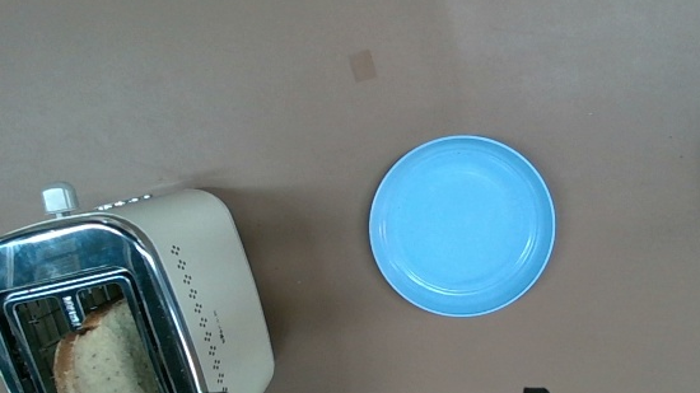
Compared to 5 in, is the blue plate wider?
Yes.
Depth-wise, which is further back, the blue plate or the bread slice seen at (x=103, y=370)?
The farther one is the blue plate.
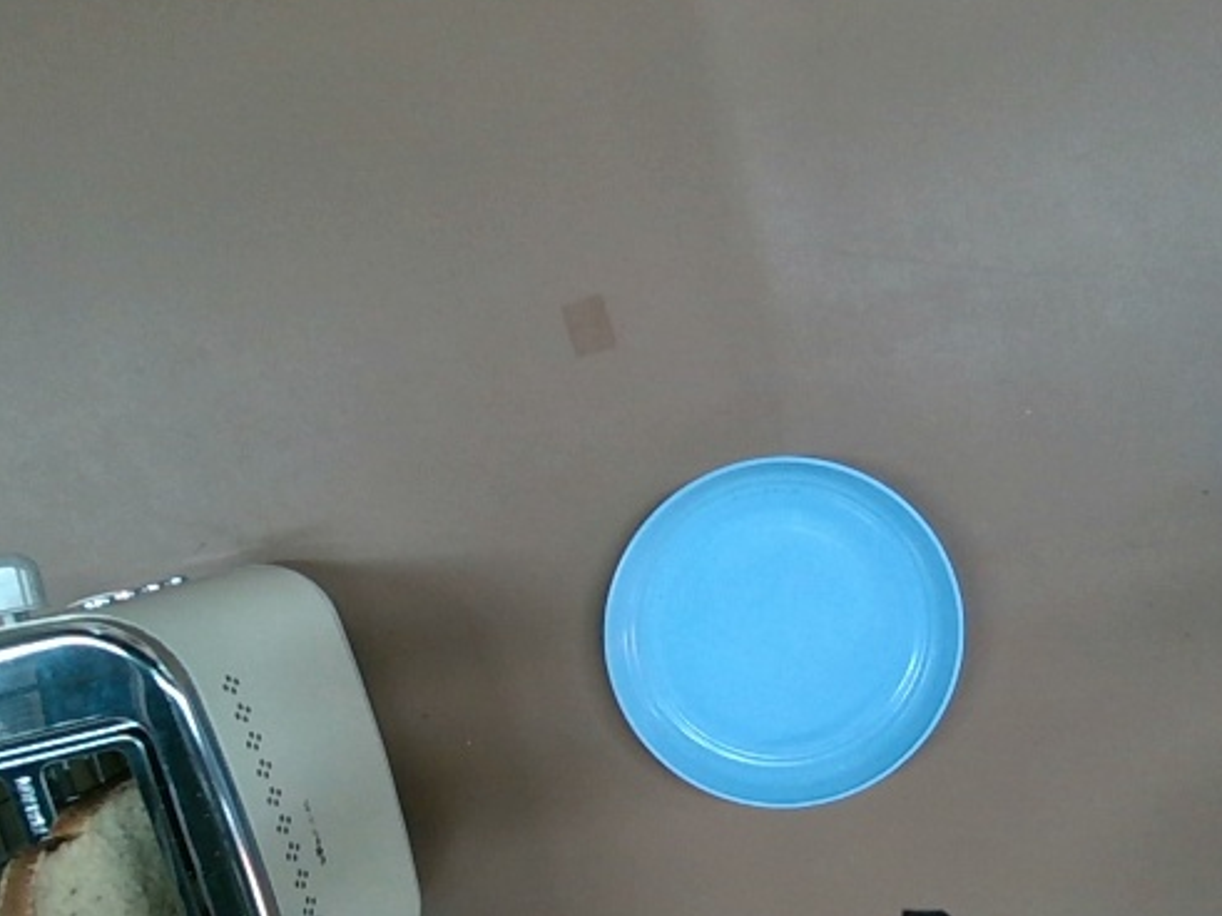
Depth-wise, which is further back, the toaster or the blue plate?
The farther one is the blue plate.
